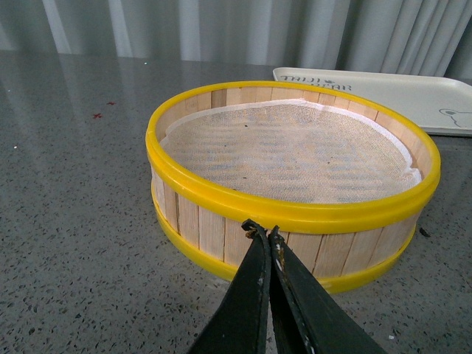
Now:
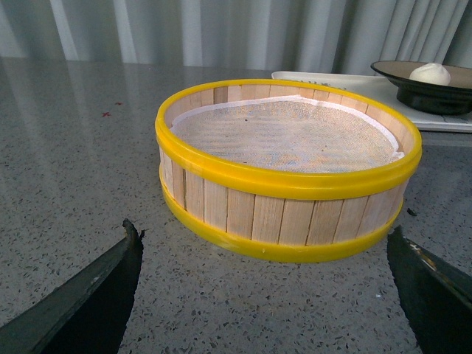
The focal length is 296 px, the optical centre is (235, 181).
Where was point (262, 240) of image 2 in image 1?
hidden
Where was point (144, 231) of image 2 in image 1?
[133, 256]
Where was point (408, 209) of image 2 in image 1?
[421, 229]
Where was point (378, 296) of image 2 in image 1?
[391, 337]
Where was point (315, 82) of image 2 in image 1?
[318, 79]
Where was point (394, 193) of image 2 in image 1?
[410, 220]
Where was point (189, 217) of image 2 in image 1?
[183, 242]
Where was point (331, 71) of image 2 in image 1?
[335, 66]
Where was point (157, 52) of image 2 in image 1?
[153, 46]
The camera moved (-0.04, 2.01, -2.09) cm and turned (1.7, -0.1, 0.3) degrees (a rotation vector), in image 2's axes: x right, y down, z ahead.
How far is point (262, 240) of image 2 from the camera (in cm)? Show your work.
Match in image 1: hidden, so can't triangulate
Estimated depth ~ 19.1 cm
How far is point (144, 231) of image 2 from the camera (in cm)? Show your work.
Match in image 1: (133, 256)
Lens distortion: small
Corrected for the turn = (133, 256) rotated by (-1.7, 0.1, -0.3) degrees = (133, 266)
Disparity in y = 266 - 231 = 35 px
Pixels from centre = 266 - 181 = 85 px
Depth = (focal length * move down - pixels from centre * move ahead) / disparity = (296 * 2.01 - 85 * (-2.09)) / 35 = (594.96 - (-177.65)) / 35 = 772.61 / 35 = 22.1 cm
